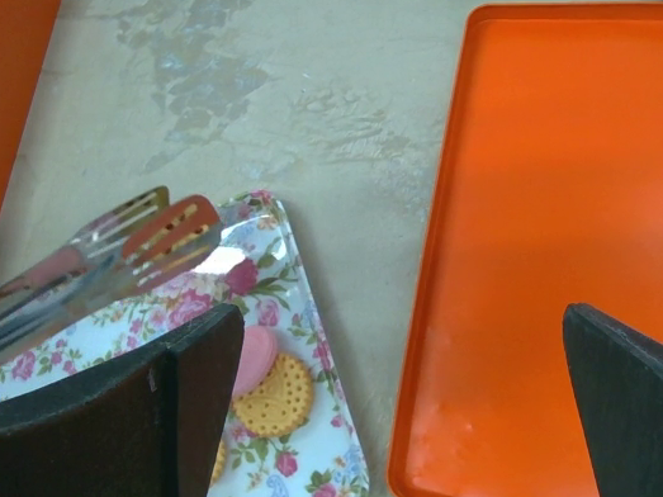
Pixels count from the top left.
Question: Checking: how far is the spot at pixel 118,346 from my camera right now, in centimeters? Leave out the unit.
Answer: 38.0

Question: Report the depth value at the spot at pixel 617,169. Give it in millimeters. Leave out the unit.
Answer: 311

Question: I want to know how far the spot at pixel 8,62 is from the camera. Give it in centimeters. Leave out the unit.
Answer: 47.3

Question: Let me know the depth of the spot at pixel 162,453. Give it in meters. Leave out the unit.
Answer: 0.106

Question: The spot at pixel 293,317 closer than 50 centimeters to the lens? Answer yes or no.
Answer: Yes

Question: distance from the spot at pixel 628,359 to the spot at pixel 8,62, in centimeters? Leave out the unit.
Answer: 51.4

